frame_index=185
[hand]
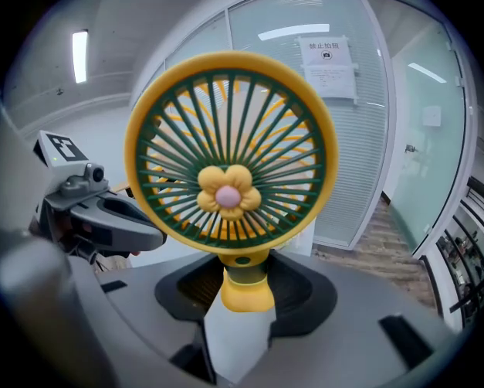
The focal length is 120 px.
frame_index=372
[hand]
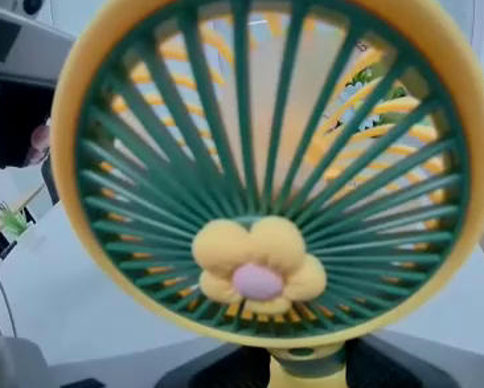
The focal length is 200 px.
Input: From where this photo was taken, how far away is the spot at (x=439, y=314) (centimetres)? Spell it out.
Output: eight centimetres
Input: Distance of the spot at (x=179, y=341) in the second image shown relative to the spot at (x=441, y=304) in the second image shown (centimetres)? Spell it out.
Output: twenty-one centimetres
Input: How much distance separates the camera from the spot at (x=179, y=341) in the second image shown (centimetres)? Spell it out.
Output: fourteen centimetres
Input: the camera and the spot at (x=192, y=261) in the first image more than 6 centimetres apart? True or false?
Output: true
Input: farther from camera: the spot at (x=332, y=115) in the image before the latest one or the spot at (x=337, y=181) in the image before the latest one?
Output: the spot at (x=337, y=181) in the image before the latest one
